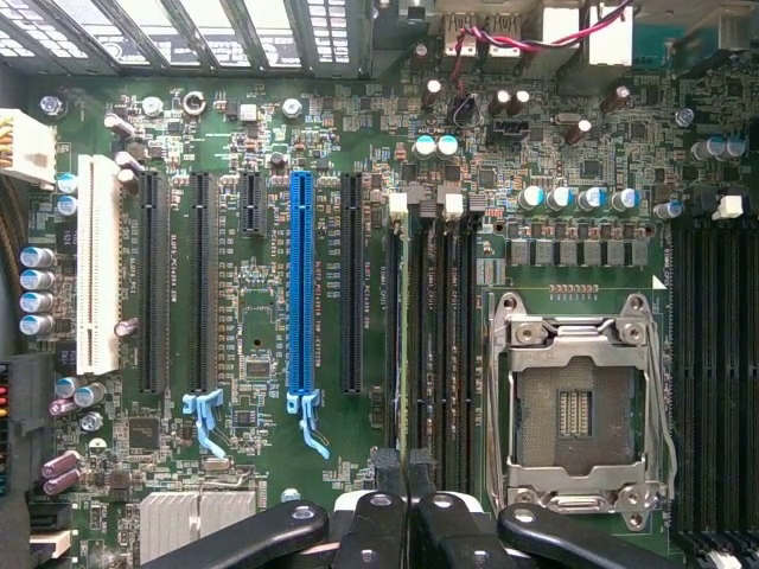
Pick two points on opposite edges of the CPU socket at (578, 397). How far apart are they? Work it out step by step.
Real size ≈ 8.3 cm
Endpoints: (578, 317), (578, 512)
Size in the image = 512 - 317 = 195 px
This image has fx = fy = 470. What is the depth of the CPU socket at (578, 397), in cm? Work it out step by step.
Depth = focal length × real size / size in the image = 470 × 8.3 / 195 = 20.0 cm
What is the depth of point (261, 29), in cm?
16.4
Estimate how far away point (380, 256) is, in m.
0.20
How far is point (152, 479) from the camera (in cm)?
19.4
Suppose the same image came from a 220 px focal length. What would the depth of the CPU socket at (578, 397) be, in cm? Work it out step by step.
Depth = focal length × real size / size in the image = 220 × 8.3 / 195 = 9.4 cm
